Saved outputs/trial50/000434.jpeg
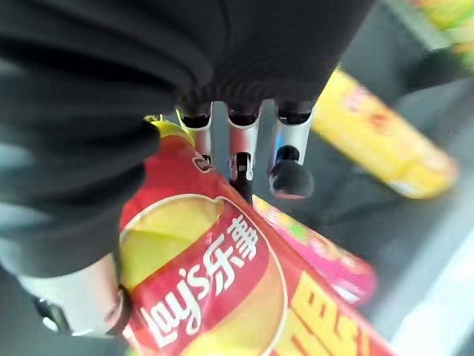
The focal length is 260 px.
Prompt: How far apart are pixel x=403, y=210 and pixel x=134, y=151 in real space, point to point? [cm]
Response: 35.4 cm

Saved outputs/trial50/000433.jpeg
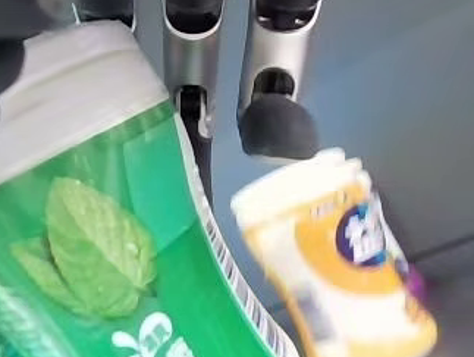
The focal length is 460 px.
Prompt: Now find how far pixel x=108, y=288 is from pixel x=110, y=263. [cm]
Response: 0.5 cm

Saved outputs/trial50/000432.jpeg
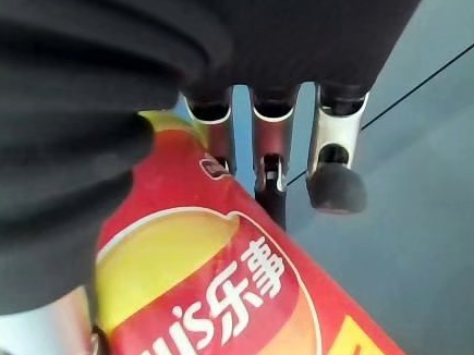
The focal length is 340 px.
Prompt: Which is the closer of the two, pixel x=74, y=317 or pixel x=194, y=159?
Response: Pixel x=74, y=317

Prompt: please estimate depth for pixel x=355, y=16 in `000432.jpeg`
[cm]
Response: 7.3 cm

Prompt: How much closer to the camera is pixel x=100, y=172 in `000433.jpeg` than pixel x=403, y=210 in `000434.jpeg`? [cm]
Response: 24.1 cm

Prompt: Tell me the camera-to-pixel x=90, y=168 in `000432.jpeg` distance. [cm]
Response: 6.0 cm

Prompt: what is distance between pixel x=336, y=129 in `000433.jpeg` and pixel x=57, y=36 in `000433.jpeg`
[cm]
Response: 26.4 cm

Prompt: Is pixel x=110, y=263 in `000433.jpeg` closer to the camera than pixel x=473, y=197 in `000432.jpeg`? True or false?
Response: True

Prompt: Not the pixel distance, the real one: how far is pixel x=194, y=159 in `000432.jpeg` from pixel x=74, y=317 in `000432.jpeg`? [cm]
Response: 5.3 cm

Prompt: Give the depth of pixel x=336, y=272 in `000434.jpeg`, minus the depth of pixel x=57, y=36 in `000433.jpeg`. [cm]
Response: 19.9 cm

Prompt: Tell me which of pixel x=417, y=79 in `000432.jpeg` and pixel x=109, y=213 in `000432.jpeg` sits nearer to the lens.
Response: Pixel x=109, y=213 in `000432.jpeg`

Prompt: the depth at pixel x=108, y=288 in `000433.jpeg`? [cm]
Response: 8.6 cm

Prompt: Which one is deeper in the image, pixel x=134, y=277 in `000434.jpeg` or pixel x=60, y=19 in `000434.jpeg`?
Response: Pixel x=134, y=277 in `000434.jpeg`

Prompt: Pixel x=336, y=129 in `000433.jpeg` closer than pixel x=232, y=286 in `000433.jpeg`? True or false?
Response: False

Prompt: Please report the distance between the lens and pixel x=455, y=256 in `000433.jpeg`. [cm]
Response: 31.9 cm

